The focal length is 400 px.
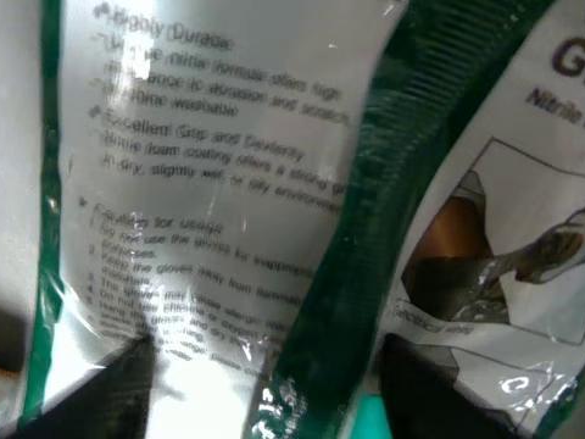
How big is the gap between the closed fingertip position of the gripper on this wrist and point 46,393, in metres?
0.055

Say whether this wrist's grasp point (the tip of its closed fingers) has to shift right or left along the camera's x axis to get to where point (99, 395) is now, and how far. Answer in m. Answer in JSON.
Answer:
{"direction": "left", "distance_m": 0.026}

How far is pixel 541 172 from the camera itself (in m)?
0.076

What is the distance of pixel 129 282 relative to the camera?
8.0 centimetres

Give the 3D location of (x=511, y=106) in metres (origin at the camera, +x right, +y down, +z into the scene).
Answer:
(0.038, -0.020, 0.071)

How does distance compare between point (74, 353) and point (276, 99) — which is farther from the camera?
point (74, 353)

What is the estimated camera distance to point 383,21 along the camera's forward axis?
0.210 feet

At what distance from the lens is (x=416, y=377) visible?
0.074 metres

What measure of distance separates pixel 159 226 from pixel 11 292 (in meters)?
0.044

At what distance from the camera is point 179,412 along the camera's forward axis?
94 mm

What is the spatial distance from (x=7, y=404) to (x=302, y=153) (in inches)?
3.90

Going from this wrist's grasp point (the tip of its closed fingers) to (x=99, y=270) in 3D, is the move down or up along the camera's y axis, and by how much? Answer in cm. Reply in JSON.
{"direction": "up", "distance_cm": 2.3}

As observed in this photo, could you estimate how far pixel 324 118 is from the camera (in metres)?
0.069

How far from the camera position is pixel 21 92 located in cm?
7.4

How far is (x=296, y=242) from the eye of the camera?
0.078 metres

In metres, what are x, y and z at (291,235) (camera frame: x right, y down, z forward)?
(0.000, 0.003, 0.077)

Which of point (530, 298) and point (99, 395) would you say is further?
point (530, 298)

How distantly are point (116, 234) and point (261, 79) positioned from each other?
4.1 cm

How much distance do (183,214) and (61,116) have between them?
0.099 ft

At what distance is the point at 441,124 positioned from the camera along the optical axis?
0.071m

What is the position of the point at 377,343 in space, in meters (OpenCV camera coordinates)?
(0.018, 0.027, 0.086)

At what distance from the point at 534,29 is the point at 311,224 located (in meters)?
0.049

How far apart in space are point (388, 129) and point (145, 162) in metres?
0.043

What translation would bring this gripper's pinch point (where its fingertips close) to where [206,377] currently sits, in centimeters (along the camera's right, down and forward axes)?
(-1.2, 0.3, -0.4)

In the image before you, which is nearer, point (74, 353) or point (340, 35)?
point (340, 35)
